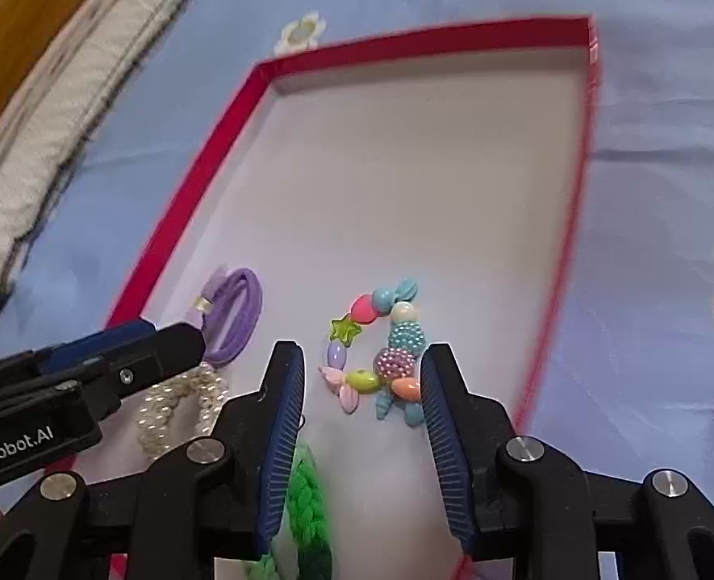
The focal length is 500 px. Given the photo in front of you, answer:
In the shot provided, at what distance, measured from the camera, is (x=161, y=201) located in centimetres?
33.1

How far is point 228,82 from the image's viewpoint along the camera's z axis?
0.359m

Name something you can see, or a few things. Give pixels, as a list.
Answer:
- colourful bead bracelet [380,368]
- purple hair tie [231,311]
- red-rimmed white tray [585,126]
- pearl bracelet [174,414]
- green braided band [303,530]

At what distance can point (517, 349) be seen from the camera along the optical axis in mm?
164

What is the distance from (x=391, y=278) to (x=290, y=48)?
0.224 m

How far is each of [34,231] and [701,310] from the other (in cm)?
56.0

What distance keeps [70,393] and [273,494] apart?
0.076 meters

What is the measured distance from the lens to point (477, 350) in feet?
0.565

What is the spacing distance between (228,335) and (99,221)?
0.230 m

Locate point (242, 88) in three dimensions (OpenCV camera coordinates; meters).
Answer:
(-0.073, -0.127, 0.291)

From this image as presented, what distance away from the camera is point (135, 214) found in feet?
1.135

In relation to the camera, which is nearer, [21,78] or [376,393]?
[376,393]

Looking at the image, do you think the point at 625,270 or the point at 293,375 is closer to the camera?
the point at 293,375

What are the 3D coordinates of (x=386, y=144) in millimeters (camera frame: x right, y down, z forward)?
(15, -72, 240)

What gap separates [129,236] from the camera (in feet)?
1.106

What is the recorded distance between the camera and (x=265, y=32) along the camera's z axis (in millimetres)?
367

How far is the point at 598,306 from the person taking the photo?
0.510 ft

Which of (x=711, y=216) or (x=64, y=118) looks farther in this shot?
(x=64, y=118)
